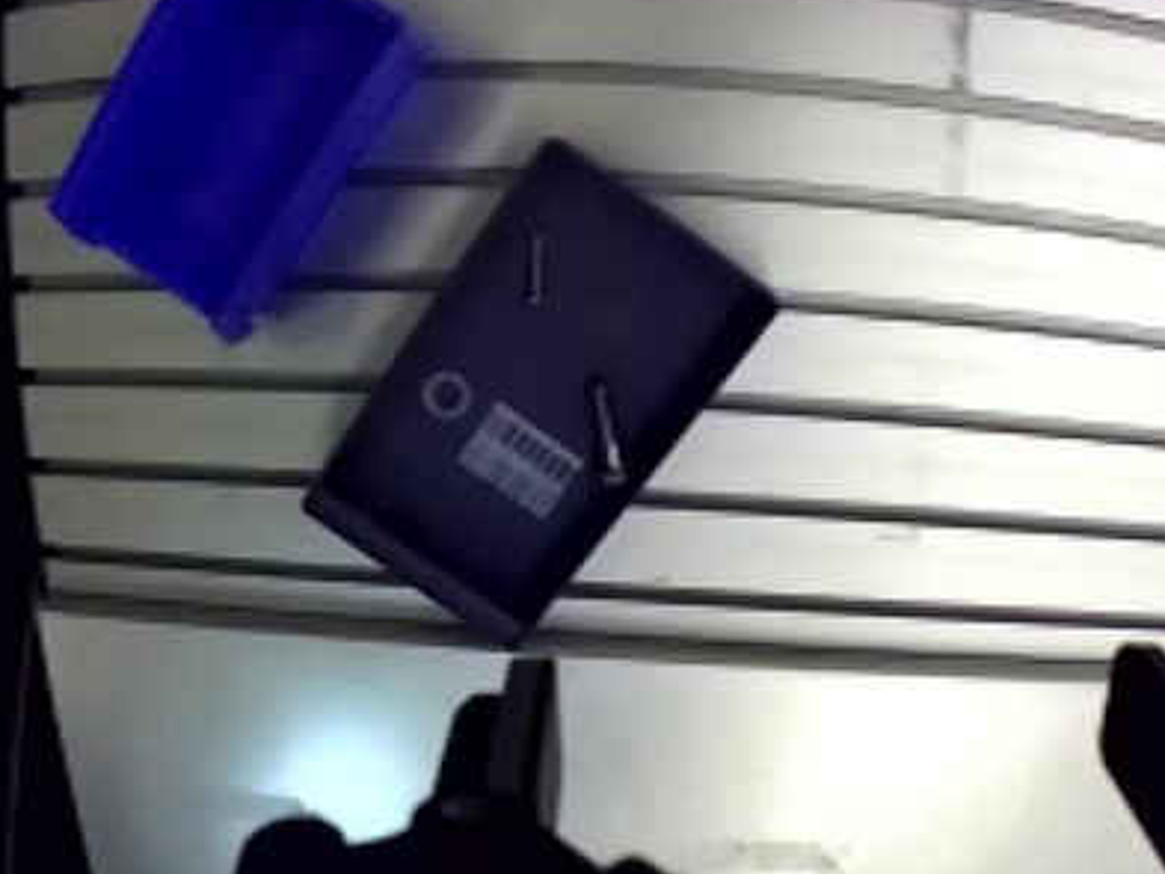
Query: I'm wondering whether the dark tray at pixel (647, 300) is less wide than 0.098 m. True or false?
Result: false
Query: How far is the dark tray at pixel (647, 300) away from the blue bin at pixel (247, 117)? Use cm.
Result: 21 cm
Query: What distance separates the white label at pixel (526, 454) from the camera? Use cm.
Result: 54 cm
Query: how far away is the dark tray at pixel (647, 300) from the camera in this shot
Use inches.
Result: 20 in
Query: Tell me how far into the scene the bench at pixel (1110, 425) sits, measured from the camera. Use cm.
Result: 52 cm
